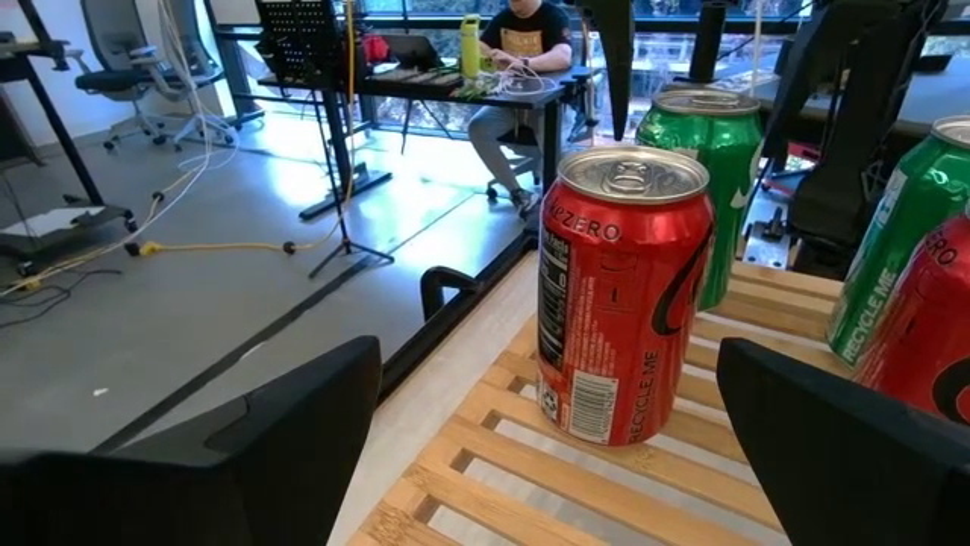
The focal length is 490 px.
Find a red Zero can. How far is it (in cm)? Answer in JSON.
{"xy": [628, 213], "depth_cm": 17.4}
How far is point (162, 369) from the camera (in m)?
1.818
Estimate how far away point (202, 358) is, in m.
1.858
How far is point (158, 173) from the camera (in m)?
3.573
